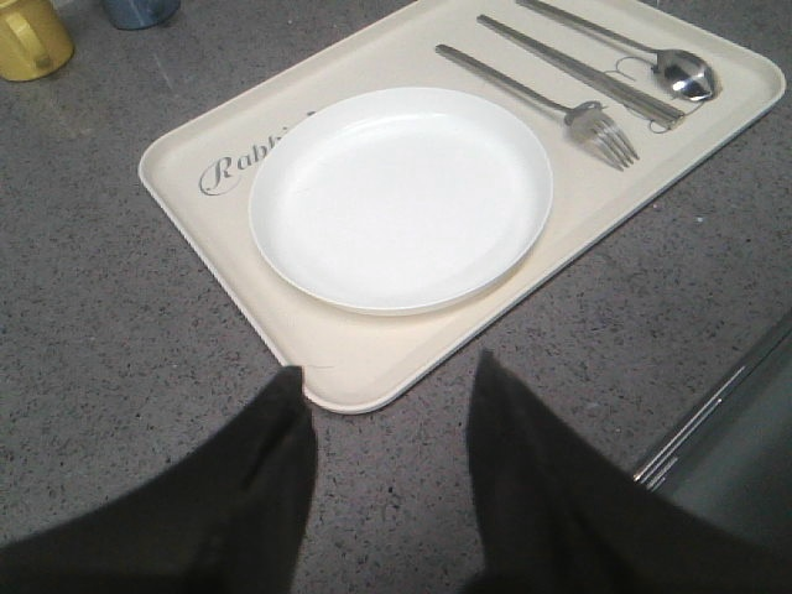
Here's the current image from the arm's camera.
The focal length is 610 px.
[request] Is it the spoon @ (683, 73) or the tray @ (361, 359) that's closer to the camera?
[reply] The tray
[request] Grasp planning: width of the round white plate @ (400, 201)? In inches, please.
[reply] Roughly 7.1 inches
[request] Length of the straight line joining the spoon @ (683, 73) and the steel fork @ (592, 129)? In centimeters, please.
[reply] Roughly 8.3 centimeters
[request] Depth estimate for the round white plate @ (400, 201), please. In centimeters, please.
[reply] Roughly 37.9 centimeters
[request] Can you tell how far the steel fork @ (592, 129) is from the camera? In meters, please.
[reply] Roughly 0.394 meters
